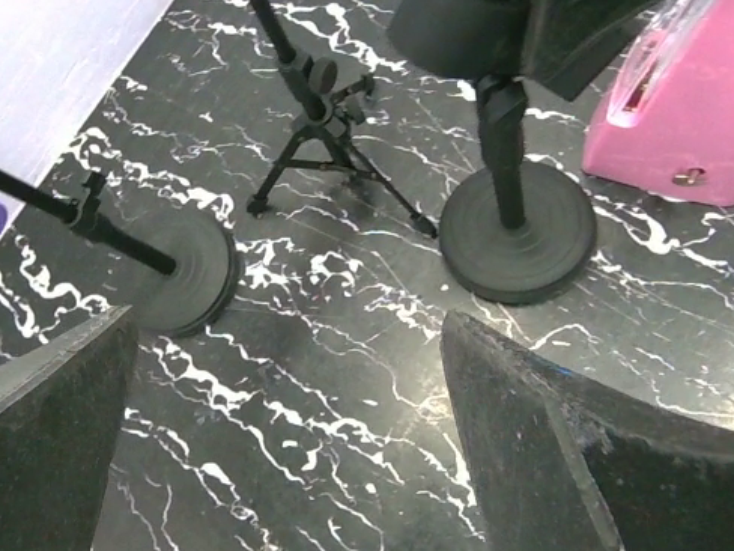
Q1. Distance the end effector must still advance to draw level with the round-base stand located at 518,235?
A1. 7.8 inches

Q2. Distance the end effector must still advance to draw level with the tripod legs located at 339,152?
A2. 10.6 inches

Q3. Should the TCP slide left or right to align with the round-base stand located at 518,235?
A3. Right

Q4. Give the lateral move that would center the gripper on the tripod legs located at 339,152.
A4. 1.4 inches right

